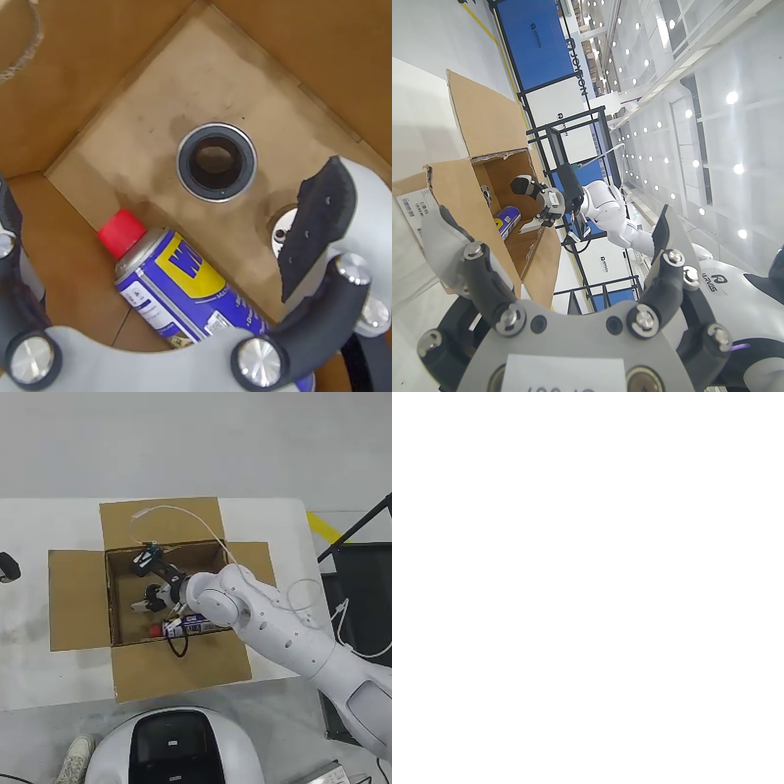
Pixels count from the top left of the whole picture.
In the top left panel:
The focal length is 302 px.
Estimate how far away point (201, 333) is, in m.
0.21
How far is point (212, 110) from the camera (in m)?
0.26
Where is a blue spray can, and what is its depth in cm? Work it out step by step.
Position in the image: (170, 281)
Edges: (143, 319), (203, 259)
Size in pixels = √((203 − 143)² + (319 − 259)²) = 85 px
True size ≈ 6.1 cm
Distance = focal length × true size ÷ size in pixels = 302 × 6.1 ÷ 85 = 21.7 cm
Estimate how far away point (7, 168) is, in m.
0.23
